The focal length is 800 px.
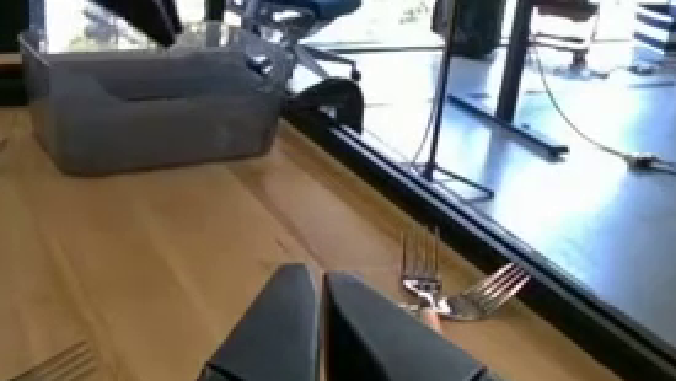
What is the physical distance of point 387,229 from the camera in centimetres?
55.7

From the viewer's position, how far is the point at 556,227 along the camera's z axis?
8.829ft

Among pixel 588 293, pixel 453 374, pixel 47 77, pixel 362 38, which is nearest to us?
pixel 453 374

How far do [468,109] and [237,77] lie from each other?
3197 millimetres

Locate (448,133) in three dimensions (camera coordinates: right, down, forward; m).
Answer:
(0.466, -0.245, 3.500)

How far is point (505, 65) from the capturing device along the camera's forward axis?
354.0 centimetres

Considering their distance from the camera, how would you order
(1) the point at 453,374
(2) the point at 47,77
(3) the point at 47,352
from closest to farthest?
(1) the point at 453,374 < (3) the point at 47,352 < (2) the point at 47,77

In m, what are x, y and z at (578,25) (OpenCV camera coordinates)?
(1.348, -0.934, 4.639)

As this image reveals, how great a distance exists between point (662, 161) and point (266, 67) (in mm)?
3051

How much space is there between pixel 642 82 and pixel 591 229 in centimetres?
216.9

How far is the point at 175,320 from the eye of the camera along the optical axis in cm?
42.3

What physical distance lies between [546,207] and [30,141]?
94.75 inches

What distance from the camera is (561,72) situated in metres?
4.565

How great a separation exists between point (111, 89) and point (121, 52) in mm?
29

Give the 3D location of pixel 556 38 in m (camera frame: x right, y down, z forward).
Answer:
(1.185, -0.838, 4.490)

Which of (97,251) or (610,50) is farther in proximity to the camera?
(610,50)

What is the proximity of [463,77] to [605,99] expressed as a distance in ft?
2.411

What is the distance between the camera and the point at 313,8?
3.628 metres

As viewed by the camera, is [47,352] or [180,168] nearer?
[47,352]

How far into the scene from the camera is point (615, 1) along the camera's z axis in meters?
5.026

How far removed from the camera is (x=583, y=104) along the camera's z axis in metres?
4.045

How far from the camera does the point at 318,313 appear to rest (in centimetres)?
8.9
